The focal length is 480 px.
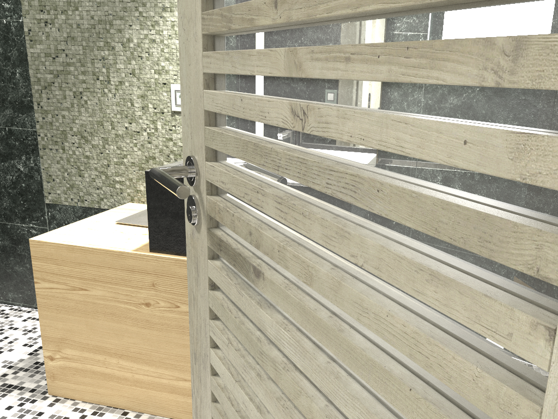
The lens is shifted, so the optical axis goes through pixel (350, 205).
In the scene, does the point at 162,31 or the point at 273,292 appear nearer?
the point at 273,292

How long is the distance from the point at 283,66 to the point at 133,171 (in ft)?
7.05

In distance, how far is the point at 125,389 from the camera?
2020 millimetres

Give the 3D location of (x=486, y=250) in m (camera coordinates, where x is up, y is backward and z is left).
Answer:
(-0.03, -0.38, -0.11)

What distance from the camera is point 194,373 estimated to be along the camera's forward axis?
3.66 feet

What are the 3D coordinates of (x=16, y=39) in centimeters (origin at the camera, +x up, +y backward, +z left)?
(85, -244, 171)

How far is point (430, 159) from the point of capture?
1.37 ft

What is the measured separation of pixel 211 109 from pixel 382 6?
48 cm

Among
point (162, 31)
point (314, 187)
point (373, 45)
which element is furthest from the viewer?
point (162, 31)

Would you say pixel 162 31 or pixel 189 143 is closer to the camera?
pixel 189 143

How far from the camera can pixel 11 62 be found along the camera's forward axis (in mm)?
2482

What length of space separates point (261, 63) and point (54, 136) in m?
2.37

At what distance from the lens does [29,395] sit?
2.11 metres

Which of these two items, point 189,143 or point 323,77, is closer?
point 323,77

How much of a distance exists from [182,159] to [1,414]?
4.37 ft

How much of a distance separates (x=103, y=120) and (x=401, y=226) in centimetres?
241

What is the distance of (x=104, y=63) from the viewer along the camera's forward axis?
7.81 feet

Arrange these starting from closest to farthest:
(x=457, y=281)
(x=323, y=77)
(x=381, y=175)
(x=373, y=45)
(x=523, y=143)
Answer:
1. (x=523, y=143)
2. (x=457, y=281)
3. (x=373, y=45)
4. (x=381, y=175)
5. (x=323, y=77)

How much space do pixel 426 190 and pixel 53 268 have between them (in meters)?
1.99

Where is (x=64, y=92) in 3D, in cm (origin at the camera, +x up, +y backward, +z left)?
(59, -246, 148)

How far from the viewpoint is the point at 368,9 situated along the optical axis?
46 cm

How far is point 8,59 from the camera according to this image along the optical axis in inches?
97.6

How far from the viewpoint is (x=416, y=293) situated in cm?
45
